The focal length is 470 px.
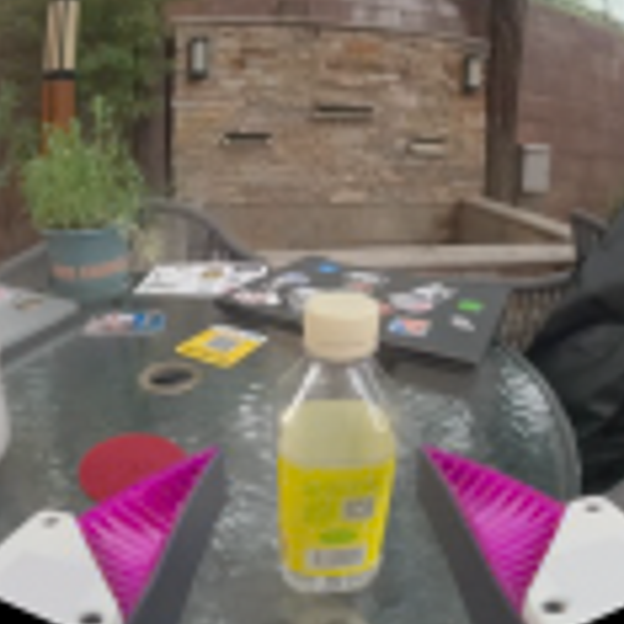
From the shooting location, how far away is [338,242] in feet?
11.75

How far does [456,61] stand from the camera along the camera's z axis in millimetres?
3215

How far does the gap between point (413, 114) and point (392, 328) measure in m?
3.24

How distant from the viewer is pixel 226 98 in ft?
10.08

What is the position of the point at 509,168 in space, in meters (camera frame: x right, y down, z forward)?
(1.668, -1.191, 3.552)

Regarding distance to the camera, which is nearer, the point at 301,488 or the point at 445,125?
the point at 301,488

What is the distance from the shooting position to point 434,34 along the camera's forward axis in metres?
3.12

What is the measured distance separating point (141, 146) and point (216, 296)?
2.86 metres

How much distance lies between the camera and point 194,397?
431mm

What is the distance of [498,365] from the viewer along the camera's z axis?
1.644ft

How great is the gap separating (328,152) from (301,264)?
2.79m

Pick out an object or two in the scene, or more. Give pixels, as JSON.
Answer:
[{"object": "round glass tabletop", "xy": [45, 370]}]

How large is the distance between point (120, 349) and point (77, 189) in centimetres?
26.7

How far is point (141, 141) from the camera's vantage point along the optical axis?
304.5cm

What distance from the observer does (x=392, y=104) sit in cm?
327.3

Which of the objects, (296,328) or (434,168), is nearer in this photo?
(296,328)

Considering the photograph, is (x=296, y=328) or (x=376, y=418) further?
(x=296, y=328)

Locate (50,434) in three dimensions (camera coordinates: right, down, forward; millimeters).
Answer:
(-226, 111, 349)
